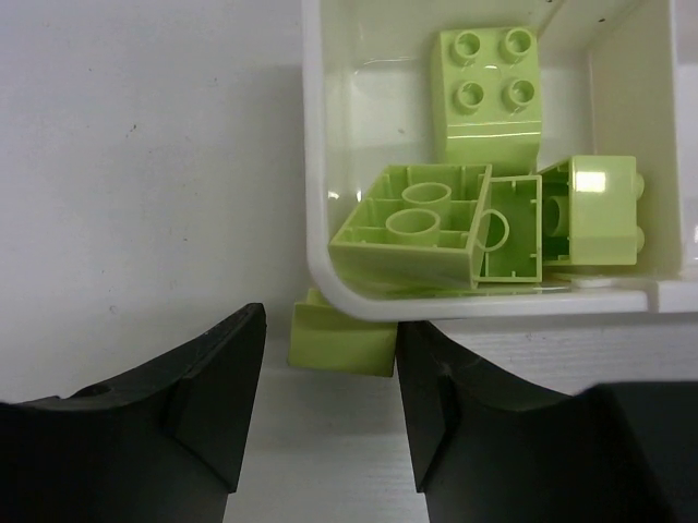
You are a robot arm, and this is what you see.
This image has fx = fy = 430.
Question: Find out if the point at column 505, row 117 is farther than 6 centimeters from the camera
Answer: Yes

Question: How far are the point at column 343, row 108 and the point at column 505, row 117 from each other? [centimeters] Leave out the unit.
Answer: 5.3

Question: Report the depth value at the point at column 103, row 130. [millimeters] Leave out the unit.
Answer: 158

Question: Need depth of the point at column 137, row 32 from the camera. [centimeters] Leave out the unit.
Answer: 15.9

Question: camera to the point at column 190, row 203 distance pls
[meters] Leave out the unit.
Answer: 0.157

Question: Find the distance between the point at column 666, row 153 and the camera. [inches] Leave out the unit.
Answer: 4.6

